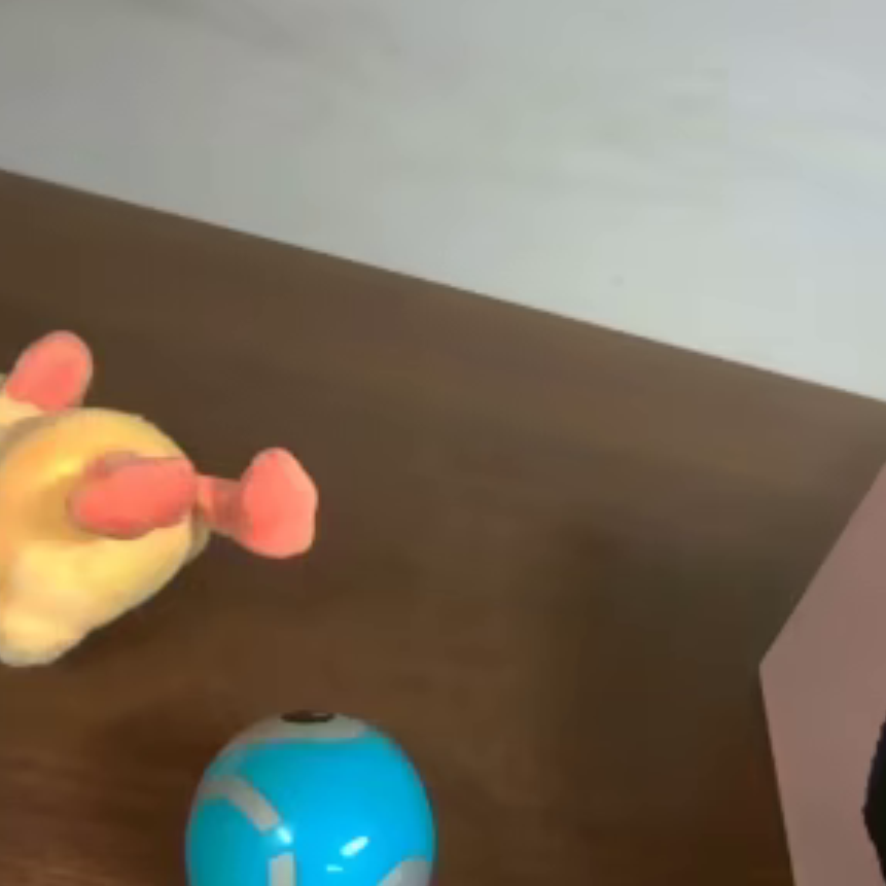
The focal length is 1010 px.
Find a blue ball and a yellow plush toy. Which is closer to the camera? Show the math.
Blue ball: pixel (310, 816), depth ≈ 21.5 cm
Yellow plush toy: pixel (63, 495), depth ≈ 27.6 cm
Comparison: 21.5 < 27.6
Closer: blue ball
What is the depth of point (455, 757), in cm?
31.1
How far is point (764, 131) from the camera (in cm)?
56.7
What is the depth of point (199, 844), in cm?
22.4
